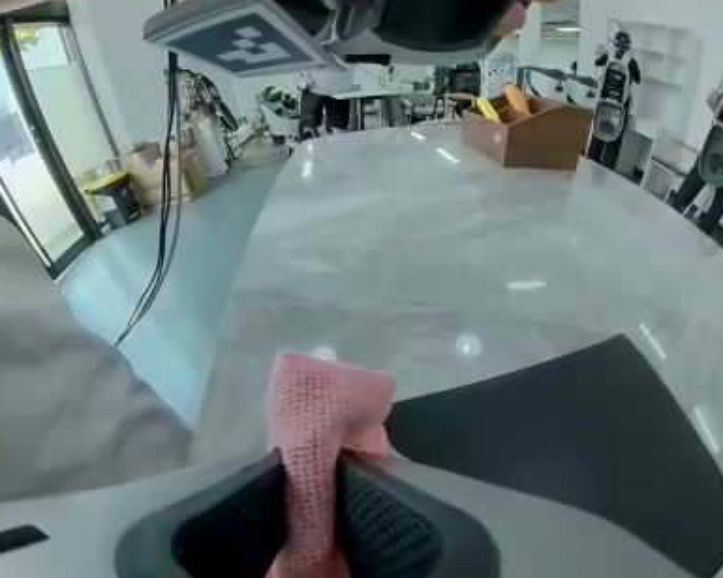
point-to-point distance the box at (532, 126)–the spot at pixel (442, 383) (inches) = 18.8
distance camera to the spot at pixel (104, 233) (inches) = 91.5
the box at (532, 126) camera depth (inches) = 16.5
the spot at pixel (442, 383) distance from lens (inches) = 6.5
distance the spot at pixel (500, 130) to the spot at pixel (275, 233) (inches) = 16.4
farther from lens, the spot at pixel (248, 370) or the spot at pixel (179, 258) = spot at pixel (179, 258)
measured depth of the spot at pixel (192, 306) (inches) = 55.5
the spot at pixel (500, 130) vs the spot at pixel (275, 233) nearer = spot at pixel (275, 233)
